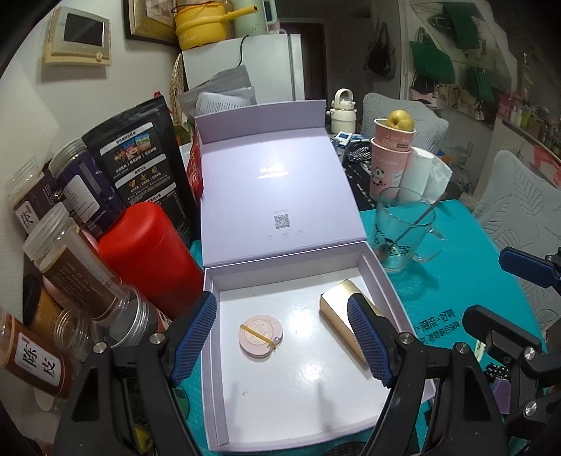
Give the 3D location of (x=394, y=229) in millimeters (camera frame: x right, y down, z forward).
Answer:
(144, -9, 241)

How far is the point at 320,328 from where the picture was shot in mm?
250

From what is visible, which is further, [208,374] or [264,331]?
[264,331]

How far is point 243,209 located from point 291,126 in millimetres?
177

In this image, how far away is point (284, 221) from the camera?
11.16 inches

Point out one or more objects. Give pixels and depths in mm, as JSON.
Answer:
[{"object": "pink round tin", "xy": [260, 337], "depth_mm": 234}, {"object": "open lavender box", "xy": [377, 277], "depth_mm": 253}]

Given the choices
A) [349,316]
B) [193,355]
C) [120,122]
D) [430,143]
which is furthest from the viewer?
[430,143]

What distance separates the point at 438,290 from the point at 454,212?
0.771 ft

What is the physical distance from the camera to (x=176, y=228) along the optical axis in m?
0.315

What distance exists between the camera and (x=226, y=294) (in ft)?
0.970

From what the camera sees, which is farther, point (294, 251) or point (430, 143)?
point (430, 143)

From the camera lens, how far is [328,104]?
3.162 m

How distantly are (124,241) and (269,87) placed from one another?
0.875 m

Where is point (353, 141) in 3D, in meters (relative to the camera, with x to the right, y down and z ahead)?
(0.242, -0.314, 0.626)

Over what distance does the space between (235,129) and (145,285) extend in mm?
278

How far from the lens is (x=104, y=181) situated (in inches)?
7.39

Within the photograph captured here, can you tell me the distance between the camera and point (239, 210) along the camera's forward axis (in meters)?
0.289

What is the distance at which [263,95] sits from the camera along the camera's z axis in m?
0.783
